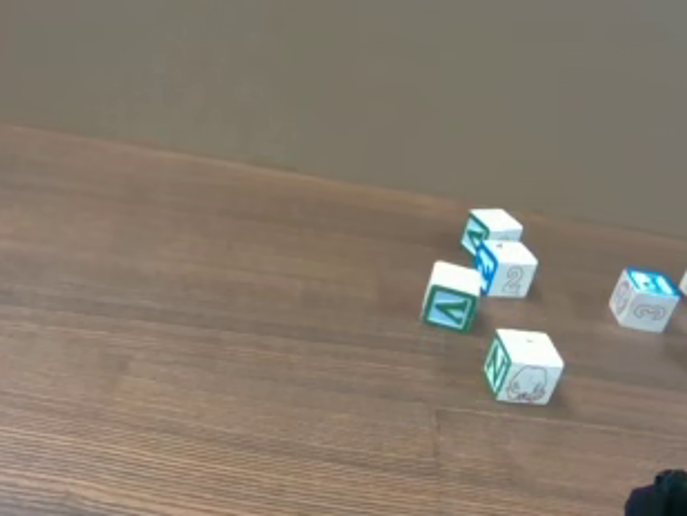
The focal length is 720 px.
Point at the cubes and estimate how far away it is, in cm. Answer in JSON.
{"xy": [521, 365], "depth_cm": 38.2}
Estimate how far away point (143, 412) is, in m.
0.343
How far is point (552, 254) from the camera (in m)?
0.561
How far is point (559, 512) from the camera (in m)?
0.330
